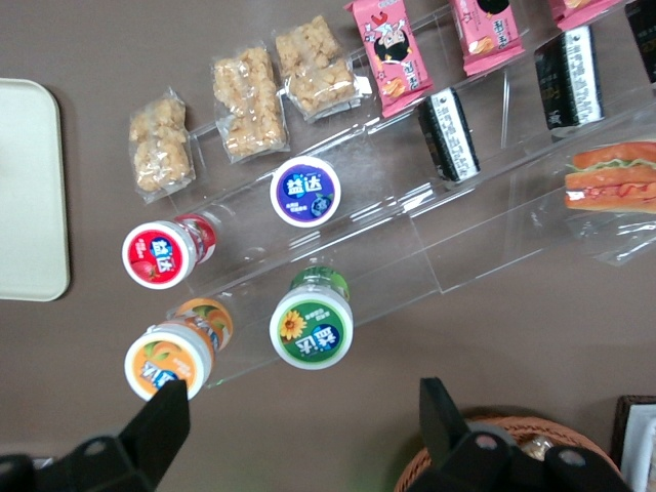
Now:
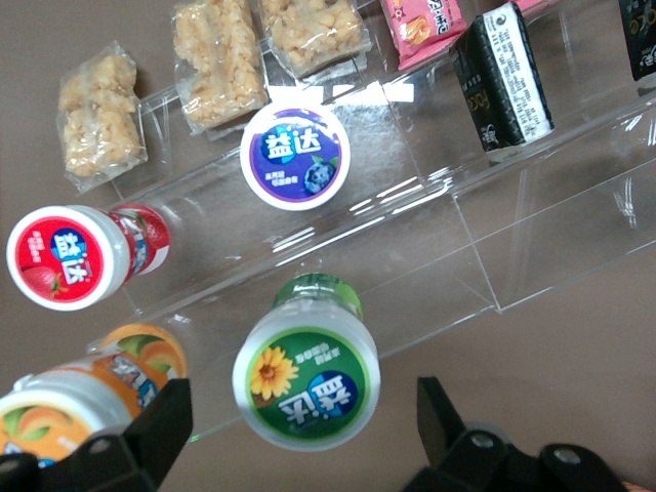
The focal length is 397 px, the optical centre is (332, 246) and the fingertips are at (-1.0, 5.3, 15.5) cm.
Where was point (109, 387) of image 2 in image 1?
[196, 334]
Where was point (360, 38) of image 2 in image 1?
[353, 91]
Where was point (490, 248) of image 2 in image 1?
[436, 252]
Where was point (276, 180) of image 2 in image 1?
[293, 208]
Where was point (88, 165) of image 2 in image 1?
[153, 183]
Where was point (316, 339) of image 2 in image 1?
[316, 306]
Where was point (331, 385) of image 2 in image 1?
[325, 332]
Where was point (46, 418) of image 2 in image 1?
[167, 348]
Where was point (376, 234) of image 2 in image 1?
[359, 240]
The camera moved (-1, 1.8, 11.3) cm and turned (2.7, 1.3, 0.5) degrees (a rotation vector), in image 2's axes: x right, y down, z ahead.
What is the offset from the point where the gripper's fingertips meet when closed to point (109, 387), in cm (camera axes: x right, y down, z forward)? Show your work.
In image 1: (196, 334)
Lens distortion: small
Corrected for the turn = (196, 334) rotated by (-2.7, -1.3, -0.5) degrees = (185, 356)
Disparity in x = 185 − 109 = 76 px
Pixels from centre = 185 − 332 = -147 px
Depth = (focal length × move right − pixels from centre × move ahead) ÷ disparity = (397 × (-1) − (-147) × 11.3) ÷ 76 = (-397 − (-1661.1)) ÷ 76 = 1264.1 ÷ 76 = 16.6 cm
Right of the camera ≈ -9.5 cm
Down from the camera ≈ 6.0 cm
Offset = (right, down, depth) − fingertips = (-9.5, 6.0, 16.6) − (-1.0, 5.3, 15.5) = (-8.5, 0.7, 1.1) cm
If I closed now, would that point be between the fingertips? no
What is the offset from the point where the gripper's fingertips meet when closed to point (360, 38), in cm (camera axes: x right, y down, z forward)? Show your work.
In image 1: (353, 91)
Lens distortion: small
Corrected for the turn = (353, 91) rotated by (-2.7, -1.3, -0.5) degrees = (342, 112)
Disparity in y = 112 − 38 = 74 px
Pixels from centre = 112 − 246 = -134 px
Depth = (focal length × move down − pixels from centre × move ahead) ÷ disparity = (397 × 1.8 − (-134) × 11.3) ÷ 74 = (714.6 − (-1514.2)) ÷ 74 = 2228.8 ÷ 74 = 30.1 cm
Right of the camera ≈ 2.1 cm
Down from the camera ≈ -16.0 cm
Offset = (right, down, depth) − fingertips = (2.1, -16.0, 30.1) − (-1.0, 5.3, 15.5) = (3.1, -21.3, 14.6) cm
If I closed now, would that point be between the fingertips? no
